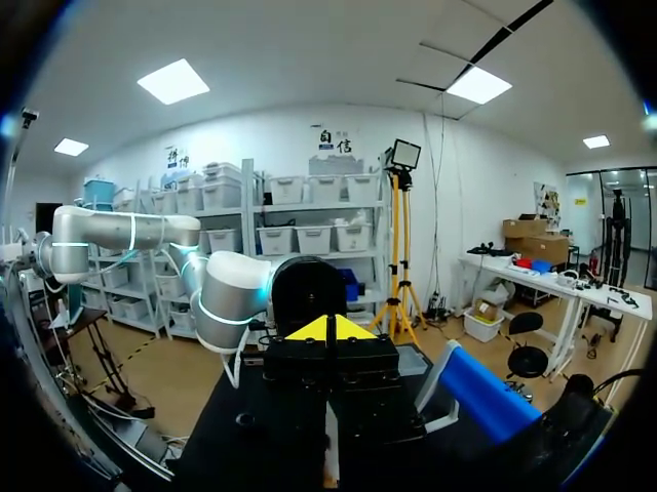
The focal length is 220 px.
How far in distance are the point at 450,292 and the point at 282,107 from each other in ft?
10.326

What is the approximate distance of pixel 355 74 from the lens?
1626 millimetres

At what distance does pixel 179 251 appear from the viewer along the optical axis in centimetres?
50.1

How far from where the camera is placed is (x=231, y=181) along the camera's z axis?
1802mm

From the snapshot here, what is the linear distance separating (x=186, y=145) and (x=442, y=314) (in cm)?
388.7

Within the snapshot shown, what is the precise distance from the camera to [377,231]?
2196 millimetres

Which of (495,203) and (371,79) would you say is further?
(495,203)

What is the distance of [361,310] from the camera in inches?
89.84

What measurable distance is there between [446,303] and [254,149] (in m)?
3.072

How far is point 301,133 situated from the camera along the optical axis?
2.215m

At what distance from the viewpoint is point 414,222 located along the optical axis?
2.380 meters

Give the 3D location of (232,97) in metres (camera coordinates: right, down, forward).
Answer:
(-1.099, -1.551, 1.804)

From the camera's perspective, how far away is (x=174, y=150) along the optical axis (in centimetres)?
207.4

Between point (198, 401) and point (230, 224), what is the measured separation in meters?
1.759

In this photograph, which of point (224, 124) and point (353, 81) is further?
point (224, 124)

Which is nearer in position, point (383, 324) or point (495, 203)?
point (383, 324)

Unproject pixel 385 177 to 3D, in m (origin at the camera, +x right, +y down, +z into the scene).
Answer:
(0.452, -0.536, 1.785)
